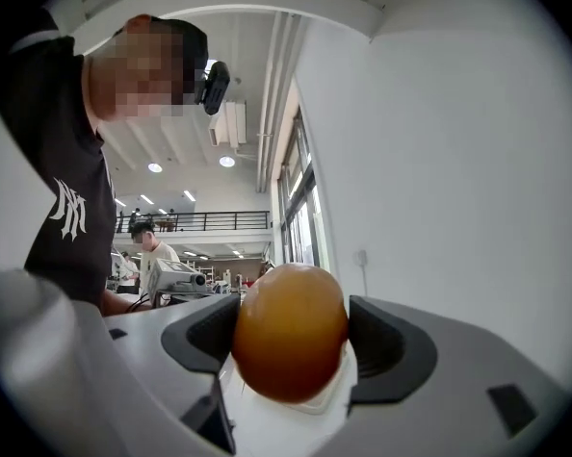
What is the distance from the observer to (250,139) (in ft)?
16.105

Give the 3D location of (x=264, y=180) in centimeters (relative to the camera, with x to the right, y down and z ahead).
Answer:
(-95.9, -210.6, 615.1)

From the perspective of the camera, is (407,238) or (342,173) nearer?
(407,238)

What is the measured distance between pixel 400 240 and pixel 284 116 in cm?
405.8

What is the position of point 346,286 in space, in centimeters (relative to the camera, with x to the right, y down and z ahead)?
(44.1, 43.0, 98.8)

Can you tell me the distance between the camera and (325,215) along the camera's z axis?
1.290 metres

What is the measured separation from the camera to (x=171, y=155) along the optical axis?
546.2 centimetres

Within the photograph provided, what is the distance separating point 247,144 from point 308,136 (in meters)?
4.487

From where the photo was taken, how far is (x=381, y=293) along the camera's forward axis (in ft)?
2.161

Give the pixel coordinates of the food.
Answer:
[290, 331]

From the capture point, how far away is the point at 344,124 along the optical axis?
36.22 inches

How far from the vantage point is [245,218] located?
6.288 meters

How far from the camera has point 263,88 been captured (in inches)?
125.79

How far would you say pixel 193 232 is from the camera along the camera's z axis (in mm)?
5527

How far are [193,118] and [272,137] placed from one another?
3.134m

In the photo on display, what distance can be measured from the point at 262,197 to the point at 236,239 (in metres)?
2.249

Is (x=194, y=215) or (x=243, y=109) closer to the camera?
(x=243, y=109)

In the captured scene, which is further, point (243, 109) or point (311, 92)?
point (243, 109)
